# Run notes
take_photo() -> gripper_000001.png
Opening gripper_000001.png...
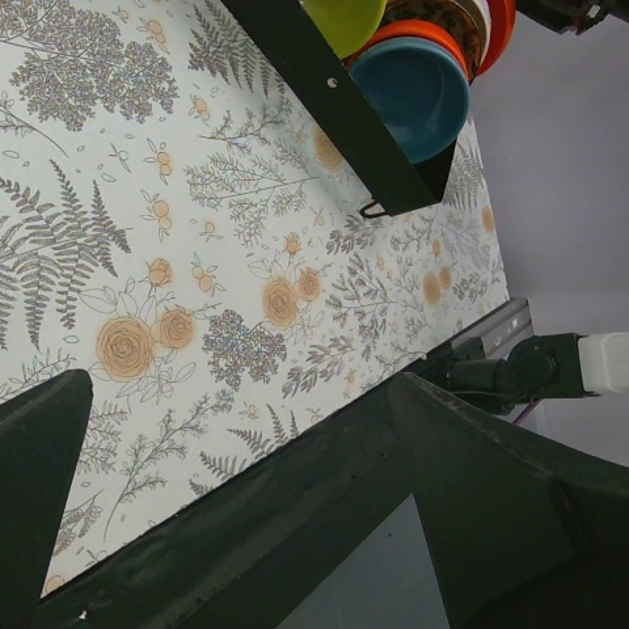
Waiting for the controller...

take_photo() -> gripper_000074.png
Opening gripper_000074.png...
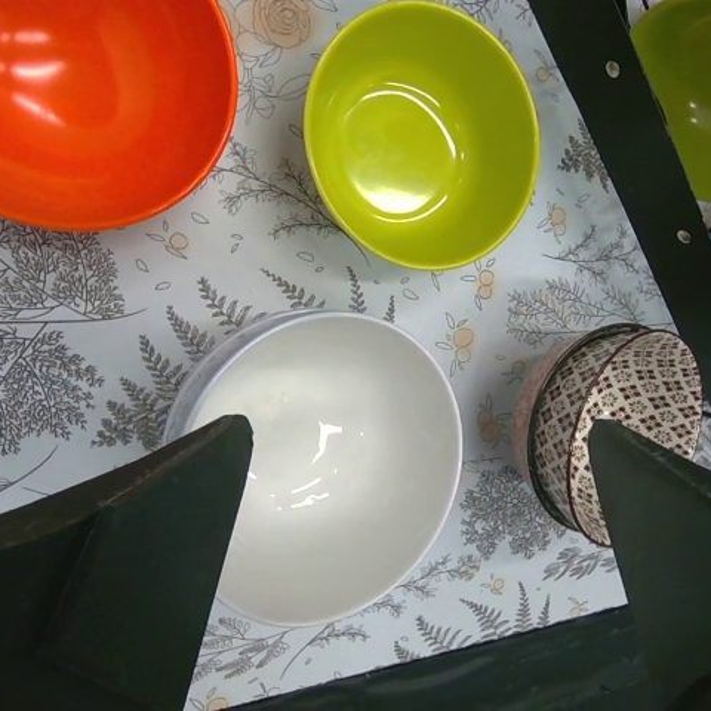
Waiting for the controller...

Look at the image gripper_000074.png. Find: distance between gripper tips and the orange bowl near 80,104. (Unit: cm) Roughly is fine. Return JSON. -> {"result_cm": 19}
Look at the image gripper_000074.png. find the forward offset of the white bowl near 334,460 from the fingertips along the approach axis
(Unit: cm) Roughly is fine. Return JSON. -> {"result_cm": 5}
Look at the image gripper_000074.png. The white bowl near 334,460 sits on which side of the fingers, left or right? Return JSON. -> {"result": "left"}
